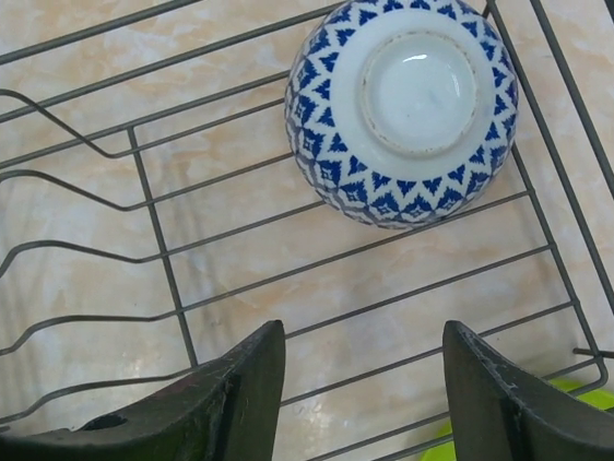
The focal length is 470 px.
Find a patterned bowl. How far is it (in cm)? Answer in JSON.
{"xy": [404, 95], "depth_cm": 18.9}
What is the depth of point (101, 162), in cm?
27.6
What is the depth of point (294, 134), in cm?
21.9
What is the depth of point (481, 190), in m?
0.225
